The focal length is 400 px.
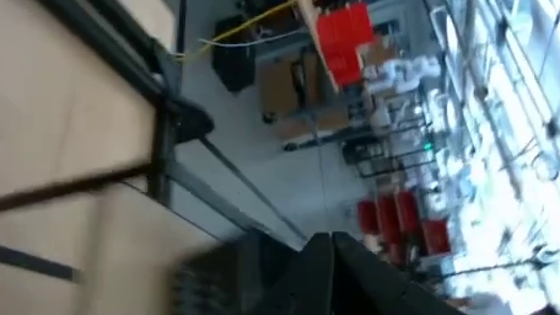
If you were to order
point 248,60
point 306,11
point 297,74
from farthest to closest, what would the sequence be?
point 297,74 → point 248,60 → point 306,11

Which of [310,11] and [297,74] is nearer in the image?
[310,11]

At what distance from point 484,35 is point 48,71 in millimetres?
5001

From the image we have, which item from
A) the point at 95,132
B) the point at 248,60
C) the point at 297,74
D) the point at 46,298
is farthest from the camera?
the point at 297,74

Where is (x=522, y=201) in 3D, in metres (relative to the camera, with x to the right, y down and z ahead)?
(2.705, 0.486, 4.288)

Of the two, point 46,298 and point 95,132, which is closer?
point 46,298

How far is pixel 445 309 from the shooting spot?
0.204 feet

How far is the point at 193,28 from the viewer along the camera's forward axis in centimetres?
278.2

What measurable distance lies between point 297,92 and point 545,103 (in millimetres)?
2546

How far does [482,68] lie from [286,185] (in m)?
2.727

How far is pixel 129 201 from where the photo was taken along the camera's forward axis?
194mm

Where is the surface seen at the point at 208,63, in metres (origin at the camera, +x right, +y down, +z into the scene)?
(-0.517, -0.676, 2.928)

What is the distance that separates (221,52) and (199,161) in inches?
43.40

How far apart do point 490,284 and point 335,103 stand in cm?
275.5

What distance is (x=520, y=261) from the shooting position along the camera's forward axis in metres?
4.247

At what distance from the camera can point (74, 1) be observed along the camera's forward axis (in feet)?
1.290

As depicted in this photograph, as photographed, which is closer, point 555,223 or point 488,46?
point 555,223

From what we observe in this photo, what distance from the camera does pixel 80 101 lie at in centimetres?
38.8

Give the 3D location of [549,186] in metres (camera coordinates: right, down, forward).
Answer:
(2.775, 0.296, 3.953)

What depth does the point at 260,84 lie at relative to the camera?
3988mm

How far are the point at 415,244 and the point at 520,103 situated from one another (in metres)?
1.954

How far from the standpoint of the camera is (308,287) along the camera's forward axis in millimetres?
71

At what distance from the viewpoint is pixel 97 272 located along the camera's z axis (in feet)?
0.553
